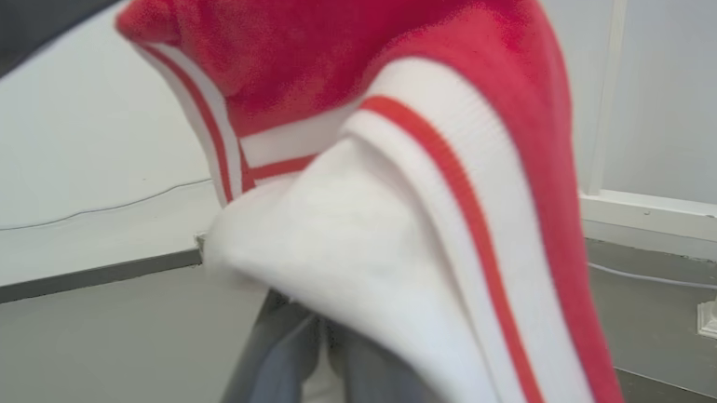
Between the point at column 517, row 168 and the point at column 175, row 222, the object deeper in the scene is the point at column 175, row 222.
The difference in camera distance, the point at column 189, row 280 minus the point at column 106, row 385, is 25.9 centimetres.
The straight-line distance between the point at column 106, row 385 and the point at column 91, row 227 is 37.3 centimetres.
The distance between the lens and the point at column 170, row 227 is 103.1 centimetres.
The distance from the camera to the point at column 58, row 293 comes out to 97.3 centimetres.
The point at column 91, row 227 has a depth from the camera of 95.2 centimetres.
